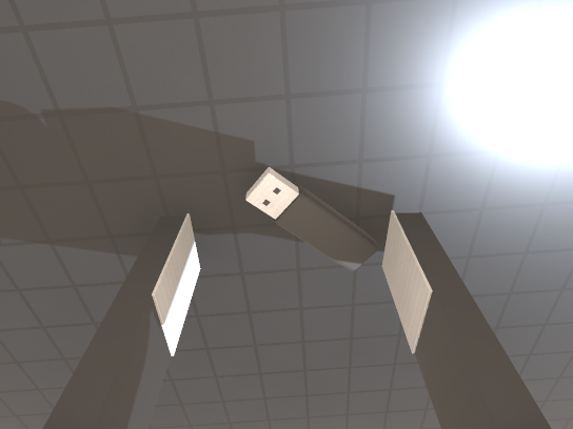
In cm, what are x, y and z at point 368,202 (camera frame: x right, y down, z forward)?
(2.7, -0.4, 11.8)

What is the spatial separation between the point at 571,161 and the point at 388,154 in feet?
0.195

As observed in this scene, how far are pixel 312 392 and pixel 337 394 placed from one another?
0.013 metres

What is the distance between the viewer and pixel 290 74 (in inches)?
3.74

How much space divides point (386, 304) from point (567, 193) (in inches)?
2.92

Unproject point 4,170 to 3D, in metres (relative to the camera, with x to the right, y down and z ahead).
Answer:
(-0.086, -0.013, 0.107)

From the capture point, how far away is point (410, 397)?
18.4 cm

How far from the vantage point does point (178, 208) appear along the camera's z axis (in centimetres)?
11.7

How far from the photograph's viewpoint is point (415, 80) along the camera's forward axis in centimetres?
9.7

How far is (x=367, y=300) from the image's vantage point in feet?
0.470

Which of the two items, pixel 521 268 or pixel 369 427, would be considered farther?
pixel 369 427

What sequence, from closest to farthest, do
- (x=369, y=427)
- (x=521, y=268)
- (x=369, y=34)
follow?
1. (x=369, y=34)
2. (x=521, y=268)
3. (x=369, y=427)

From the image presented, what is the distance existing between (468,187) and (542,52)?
0.042 metres

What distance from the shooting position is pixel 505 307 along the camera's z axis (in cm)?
14.9

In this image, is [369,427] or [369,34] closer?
[369,34]

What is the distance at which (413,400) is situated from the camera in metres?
0.185

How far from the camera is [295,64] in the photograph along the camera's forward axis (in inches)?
3.69
